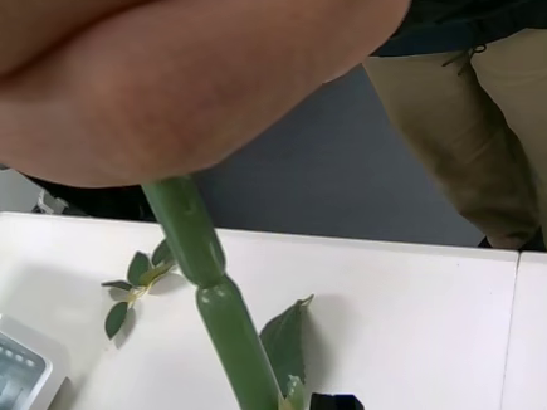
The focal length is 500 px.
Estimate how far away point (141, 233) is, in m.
0.65
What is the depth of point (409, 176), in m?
1.43
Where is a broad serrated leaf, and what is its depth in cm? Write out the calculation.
Location: (138, 265)
Endpoints: (132, 283), (145, 254)
Span in the image = √((145 − 132)² + (283 − 254)²) = 32 px
Actual span ≈ 3.7 cm
Distance from the camera = focal length × actual span / span in the image = 500 × 3.7 / 32 = 57.8 cm
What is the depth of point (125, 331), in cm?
55.7
